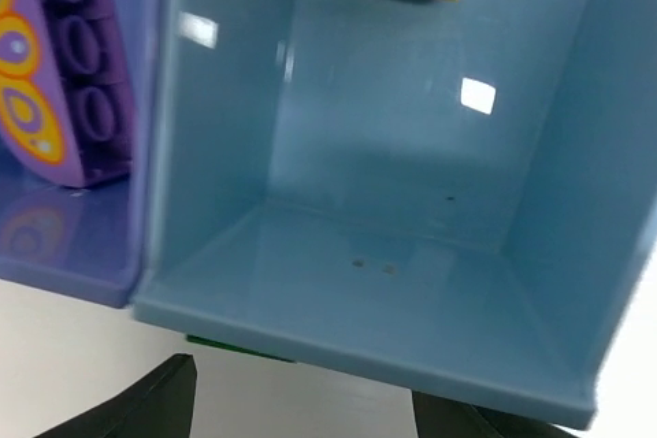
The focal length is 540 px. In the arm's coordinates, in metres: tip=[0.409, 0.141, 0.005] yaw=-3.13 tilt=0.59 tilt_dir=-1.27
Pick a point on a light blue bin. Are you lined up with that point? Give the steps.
Light blue bin: at (412, 159)
Going straight down, the gripper lands at: (314, 341)
Error right in the picture: about 0.028 m
Error up in the picture: about 0.056 m
Picture right, in the arm's axes = (cos(yaw), sin(yaw)) = (cos(-3.13), sin(-3.13)) = (-1.000, -0.012)
Picture up, in the arm's axes = (-sin(yaw), cos(yaw)) = (0.012, -1.000)
Move = error right * picture right + error up * picture up = 0.028 * (-1.000, -0.012) + 0.056 * (0.012, -1.000) = (-0.027, -0.056) m
Target = tip + move = (0.409, 0.141) + (-0.027, -0.056) = (0.382, 0.085) m
Distance to move = sqrt((-0.027)^2 + (-0.056)^2) = 0.062 m
Lined up (within 0.02 m)? 0.062 >= 0.02, so no
